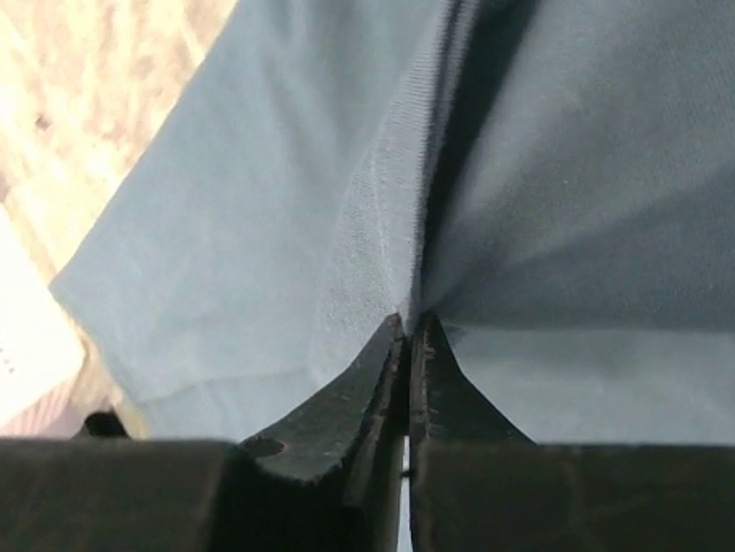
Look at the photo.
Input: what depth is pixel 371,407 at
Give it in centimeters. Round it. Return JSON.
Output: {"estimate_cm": 9}
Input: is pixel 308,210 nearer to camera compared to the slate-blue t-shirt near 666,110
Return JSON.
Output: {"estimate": false}
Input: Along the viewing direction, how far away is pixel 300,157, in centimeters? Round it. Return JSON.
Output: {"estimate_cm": 22}
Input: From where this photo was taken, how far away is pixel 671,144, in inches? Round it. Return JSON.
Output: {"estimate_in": 5}
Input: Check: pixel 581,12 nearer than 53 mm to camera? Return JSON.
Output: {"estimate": false}
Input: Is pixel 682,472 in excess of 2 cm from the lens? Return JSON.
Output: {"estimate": true}
